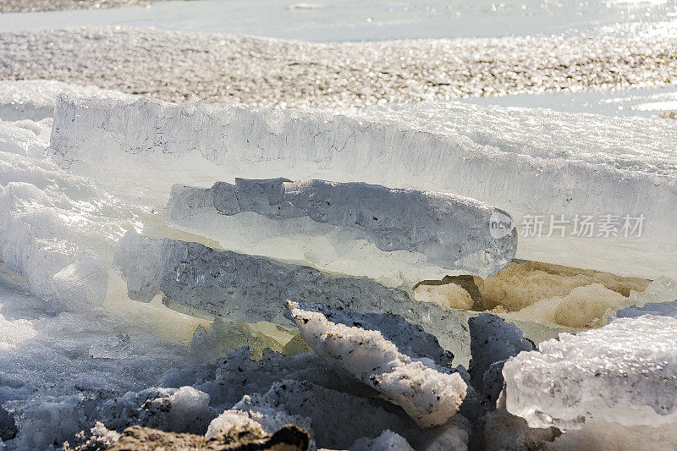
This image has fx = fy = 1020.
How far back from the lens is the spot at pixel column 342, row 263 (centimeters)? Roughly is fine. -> Maybe 231 centimeters.
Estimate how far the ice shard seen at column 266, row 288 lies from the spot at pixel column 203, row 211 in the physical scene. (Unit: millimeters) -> Close to 229 millimeters.
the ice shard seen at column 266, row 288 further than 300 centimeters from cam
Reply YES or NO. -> NO
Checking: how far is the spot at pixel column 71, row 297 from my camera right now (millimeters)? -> Depth: 2372 millimeters.
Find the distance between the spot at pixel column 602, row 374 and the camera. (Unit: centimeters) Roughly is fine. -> 173 centimeters, roughly.
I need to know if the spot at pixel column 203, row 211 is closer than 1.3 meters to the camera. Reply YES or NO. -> NO
